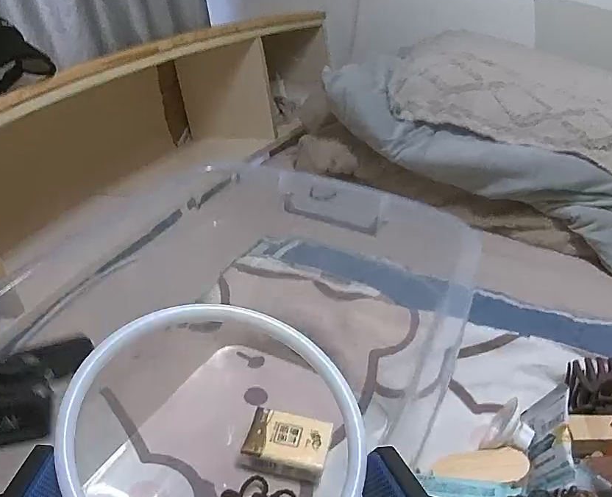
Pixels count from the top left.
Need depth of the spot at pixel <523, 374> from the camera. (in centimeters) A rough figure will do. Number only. 43
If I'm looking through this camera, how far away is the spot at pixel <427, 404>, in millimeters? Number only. 191
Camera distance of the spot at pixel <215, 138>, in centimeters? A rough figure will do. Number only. 109
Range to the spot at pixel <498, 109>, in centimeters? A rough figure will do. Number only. 71
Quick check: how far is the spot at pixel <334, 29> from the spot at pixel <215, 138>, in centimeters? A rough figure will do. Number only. 47
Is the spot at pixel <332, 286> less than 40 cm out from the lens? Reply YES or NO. NO
